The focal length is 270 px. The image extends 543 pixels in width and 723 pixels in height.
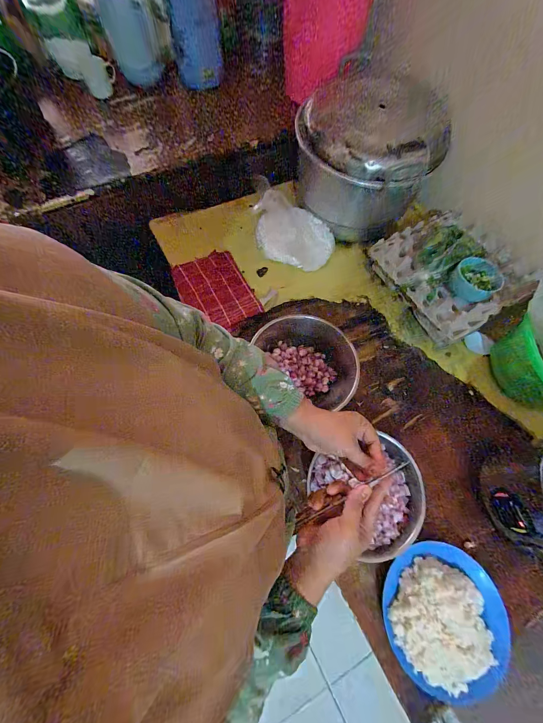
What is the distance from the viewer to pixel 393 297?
758 millimetres

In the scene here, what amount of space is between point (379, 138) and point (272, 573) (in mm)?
807

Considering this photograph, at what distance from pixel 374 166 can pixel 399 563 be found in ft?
2.686

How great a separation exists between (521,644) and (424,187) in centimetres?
121.4

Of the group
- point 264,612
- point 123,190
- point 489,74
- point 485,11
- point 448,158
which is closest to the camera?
point 264,612

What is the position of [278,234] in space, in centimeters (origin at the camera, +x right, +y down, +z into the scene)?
(1.9, -35.9, 76.6)

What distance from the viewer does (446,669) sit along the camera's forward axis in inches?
16.85

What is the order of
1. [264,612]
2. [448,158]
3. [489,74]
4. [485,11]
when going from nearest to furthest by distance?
[264,612]
[485,11]
[489,74]
[448,158]

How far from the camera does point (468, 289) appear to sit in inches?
24.65

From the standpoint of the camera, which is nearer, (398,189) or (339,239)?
(398,189)

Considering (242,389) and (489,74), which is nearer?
(242,389)

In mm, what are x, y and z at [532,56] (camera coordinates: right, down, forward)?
(484, -567, 502)

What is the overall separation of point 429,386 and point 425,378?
2.4 cm

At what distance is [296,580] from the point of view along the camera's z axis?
0.303 metres

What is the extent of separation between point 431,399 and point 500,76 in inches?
26.08

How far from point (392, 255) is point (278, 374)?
550 millimetres

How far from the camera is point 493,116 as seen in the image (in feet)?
1.911

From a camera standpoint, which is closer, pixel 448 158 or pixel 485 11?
pixel 485 11

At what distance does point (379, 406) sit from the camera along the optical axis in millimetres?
642

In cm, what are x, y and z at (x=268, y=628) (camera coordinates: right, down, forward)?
(-0.3, 27.2, 27.5)

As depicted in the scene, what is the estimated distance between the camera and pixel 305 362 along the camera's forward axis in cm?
63.7

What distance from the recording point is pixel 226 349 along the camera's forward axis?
0.375m

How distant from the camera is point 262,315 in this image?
718 mm
